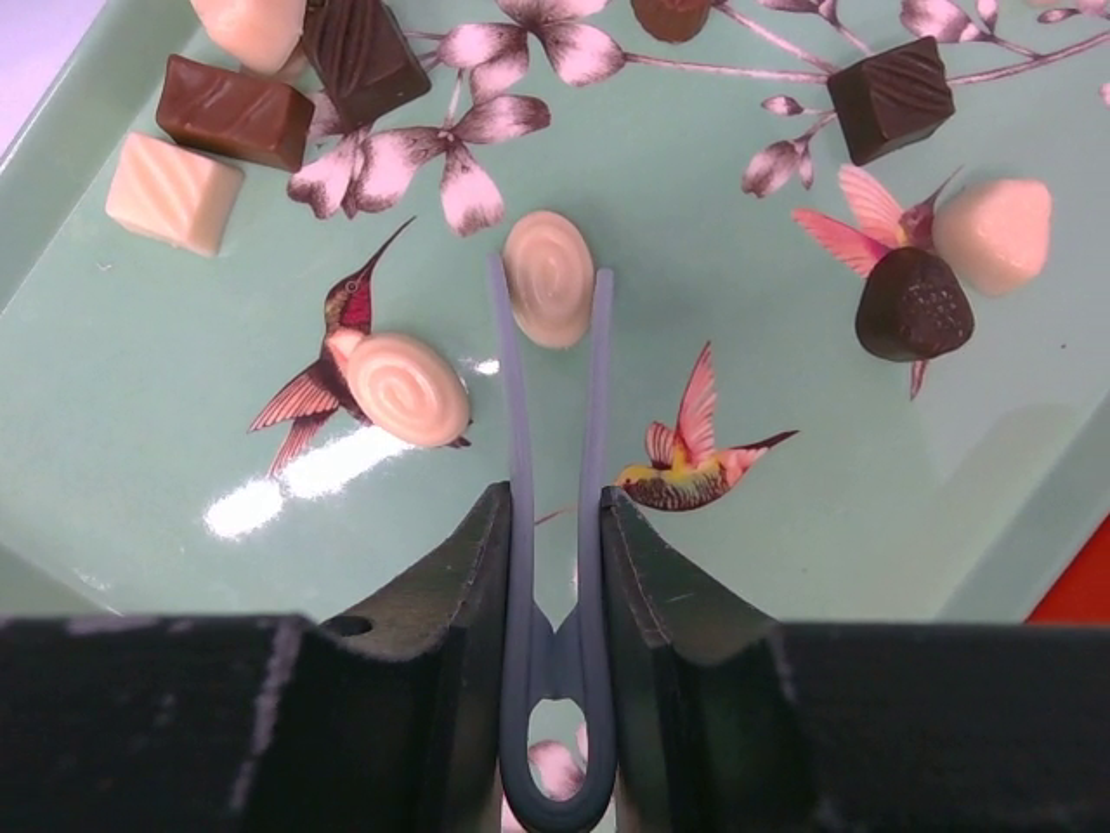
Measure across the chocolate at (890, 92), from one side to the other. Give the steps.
Real span ≈ 2.5 cm
Opposite edges: (878, 55), (908, 142)
Span in the image = sqrt((908 - 878)^2 + (142 - 55)^2) = 92 px
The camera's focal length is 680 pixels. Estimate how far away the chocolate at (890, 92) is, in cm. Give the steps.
Depth = focal length * real span / span in the image = 680 * 2.5 / 92 = 18.5 cm
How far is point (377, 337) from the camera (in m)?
0.19
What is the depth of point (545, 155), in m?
0.19
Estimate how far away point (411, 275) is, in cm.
19.5
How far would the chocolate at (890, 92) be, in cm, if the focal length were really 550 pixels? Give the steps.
Depth = focal length * real span / span in the image = 550 * 2.5 / 92 = 14.9 cm
